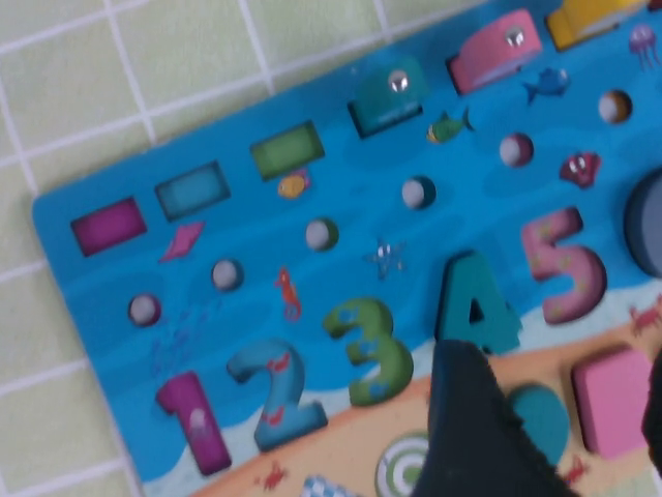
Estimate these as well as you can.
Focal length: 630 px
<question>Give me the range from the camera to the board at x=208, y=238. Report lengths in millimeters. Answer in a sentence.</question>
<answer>It's about 233mm away.</answer>
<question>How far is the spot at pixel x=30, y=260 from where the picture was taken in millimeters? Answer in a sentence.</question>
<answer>Its depth is about 238mm.</answer>
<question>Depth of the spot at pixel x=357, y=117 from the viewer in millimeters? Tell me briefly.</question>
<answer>232mm or so.</answer>
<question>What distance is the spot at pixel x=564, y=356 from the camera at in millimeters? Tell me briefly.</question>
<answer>235mm or so.</answer>
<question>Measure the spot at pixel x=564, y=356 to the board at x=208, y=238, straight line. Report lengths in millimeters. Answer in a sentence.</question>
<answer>That's roughly 139mm.</answer>
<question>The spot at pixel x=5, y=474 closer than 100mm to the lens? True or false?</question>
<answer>False.</answer>
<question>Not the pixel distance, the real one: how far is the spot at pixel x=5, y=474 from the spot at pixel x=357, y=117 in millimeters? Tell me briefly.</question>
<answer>About 188mm apart.</answer>
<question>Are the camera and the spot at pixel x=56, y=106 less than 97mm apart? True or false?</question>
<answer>False.</answer>
